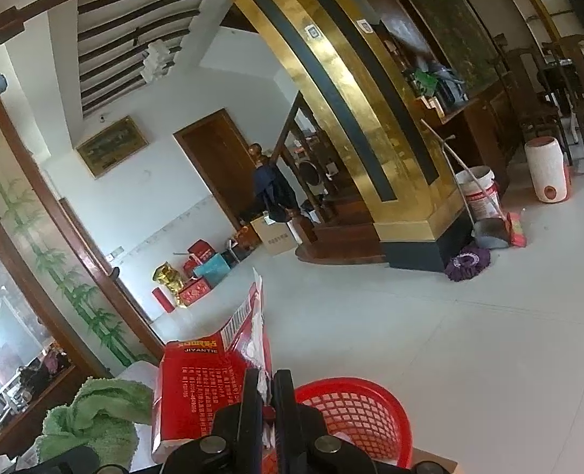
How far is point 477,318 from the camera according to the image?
136.5 centimetres

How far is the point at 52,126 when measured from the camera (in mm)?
2891

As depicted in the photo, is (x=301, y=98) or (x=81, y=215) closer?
(x=301, y=98)

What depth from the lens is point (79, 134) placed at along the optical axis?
385.5cm

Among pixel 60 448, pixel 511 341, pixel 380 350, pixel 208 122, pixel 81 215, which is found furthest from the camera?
pixel 208 122

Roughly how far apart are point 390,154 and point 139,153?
3896mm

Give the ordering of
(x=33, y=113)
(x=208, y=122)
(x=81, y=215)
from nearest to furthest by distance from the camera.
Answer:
(x=33, y=113)
(x=81, y=215)
(x=208, y=122)

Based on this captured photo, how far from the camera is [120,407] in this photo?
171mm

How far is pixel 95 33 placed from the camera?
2235mm

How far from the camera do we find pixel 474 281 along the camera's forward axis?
1610 millimetres

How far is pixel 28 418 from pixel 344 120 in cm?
205.3

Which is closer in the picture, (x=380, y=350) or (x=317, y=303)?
(x=380, y=350)

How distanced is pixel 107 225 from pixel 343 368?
3.90 metres

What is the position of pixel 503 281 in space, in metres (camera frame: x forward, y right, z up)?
(1.470, 1.116, -0.183)

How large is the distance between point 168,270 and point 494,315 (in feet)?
12.93

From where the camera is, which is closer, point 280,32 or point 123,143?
point 280,32

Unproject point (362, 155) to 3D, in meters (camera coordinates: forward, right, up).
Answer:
(1.869, 0.414, 0.481)

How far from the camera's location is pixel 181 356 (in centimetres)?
13.2

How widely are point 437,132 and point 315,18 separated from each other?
0.98m

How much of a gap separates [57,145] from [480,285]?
4.63m

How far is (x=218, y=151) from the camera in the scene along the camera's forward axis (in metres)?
5.04

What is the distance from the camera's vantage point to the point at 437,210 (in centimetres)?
183.1

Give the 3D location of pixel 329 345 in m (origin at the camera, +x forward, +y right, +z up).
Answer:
(1.837, 0.224, -0.622)
